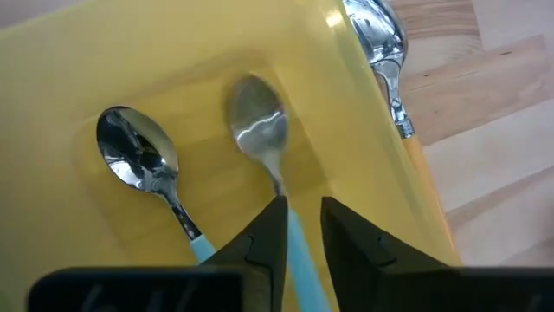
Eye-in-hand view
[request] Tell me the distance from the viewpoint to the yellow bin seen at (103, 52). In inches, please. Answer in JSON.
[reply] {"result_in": 5.1}
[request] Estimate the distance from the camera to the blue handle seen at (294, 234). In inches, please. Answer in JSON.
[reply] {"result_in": 5.2}
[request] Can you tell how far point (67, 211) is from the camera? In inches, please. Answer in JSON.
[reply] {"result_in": 5.1}
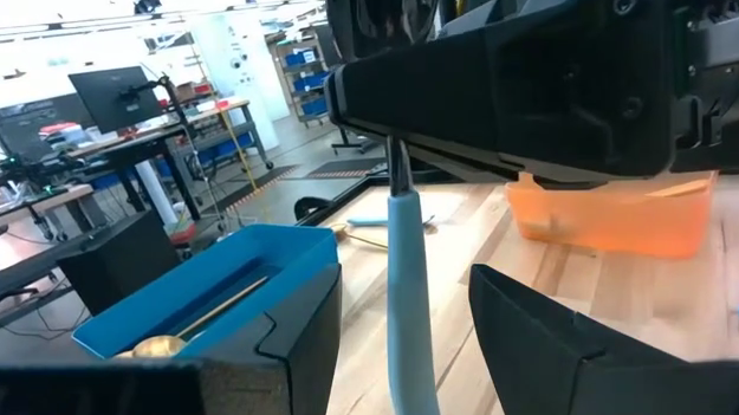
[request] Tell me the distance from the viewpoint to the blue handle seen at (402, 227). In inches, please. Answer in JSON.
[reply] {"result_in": 4.0}
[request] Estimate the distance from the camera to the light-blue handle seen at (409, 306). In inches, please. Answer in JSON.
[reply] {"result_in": 4.2}
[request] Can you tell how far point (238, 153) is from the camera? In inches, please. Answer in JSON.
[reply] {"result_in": 183.6}
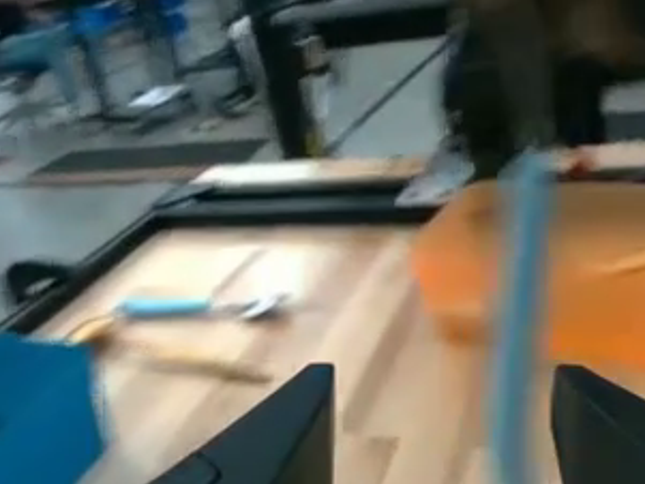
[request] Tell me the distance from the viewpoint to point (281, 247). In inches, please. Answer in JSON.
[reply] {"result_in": 26.2}
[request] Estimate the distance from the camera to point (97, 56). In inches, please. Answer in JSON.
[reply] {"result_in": 185.8}
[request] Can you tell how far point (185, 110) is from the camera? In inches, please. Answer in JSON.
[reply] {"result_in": 185.0}
